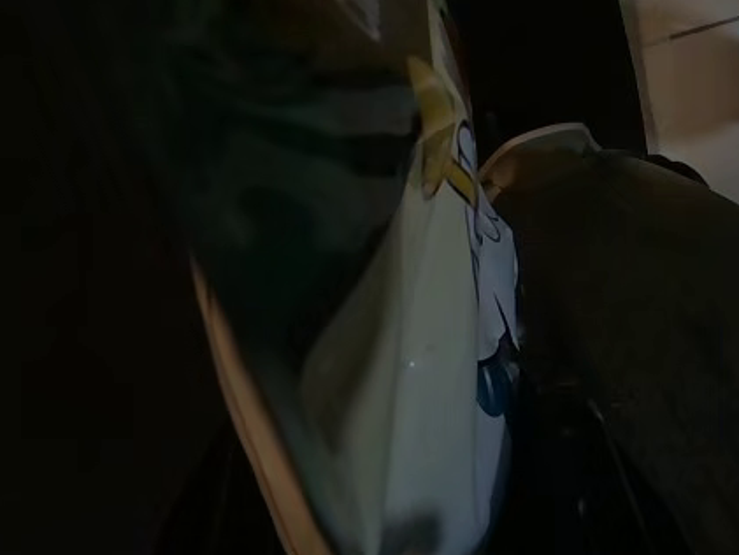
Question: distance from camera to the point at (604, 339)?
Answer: roughly 0.13 metres

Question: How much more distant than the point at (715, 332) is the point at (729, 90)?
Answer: roughly 0.41 metres

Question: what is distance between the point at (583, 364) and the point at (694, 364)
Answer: roughly 0.02 metres

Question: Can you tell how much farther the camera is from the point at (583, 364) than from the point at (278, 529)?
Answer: roughly 0.06 metres

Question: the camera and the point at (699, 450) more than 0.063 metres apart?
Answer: yes

